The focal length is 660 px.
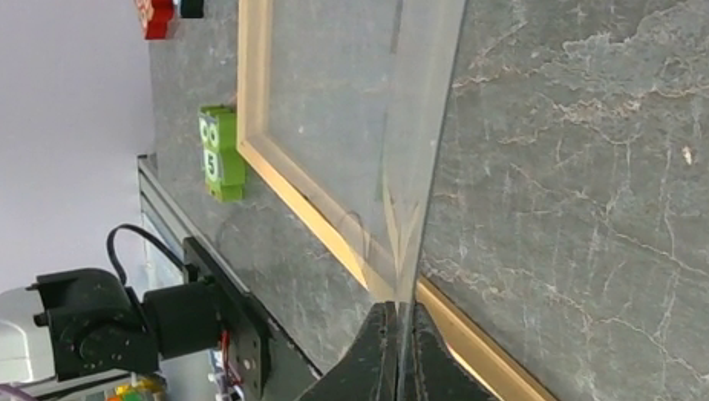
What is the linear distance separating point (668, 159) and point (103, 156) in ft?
2.459

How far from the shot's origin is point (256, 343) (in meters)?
0.529

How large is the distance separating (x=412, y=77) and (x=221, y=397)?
1.460 feet

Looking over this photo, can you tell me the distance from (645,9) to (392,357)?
0.484ft

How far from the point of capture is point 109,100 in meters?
0.811

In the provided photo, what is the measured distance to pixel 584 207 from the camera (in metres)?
0.227

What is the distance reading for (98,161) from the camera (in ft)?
2.726

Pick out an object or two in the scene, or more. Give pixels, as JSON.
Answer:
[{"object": "clear glossy sheet", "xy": [374, 25]}]

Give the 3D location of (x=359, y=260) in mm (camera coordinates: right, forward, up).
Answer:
(3, 362, -33)

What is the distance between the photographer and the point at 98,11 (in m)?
0.770

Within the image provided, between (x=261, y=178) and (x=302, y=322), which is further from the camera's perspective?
(x=261, y=178)

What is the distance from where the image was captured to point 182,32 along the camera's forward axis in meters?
0.604

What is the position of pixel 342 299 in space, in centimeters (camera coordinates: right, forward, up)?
(-0.7, 40.3, -6.1)

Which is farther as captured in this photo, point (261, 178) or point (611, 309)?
point (261, 178)

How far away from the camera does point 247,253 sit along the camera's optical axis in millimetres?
547

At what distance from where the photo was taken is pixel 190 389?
2.521ft

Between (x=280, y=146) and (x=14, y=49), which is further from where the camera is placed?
(x=14, y=49)

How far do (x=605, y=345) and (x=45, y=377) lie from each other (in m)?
0.432
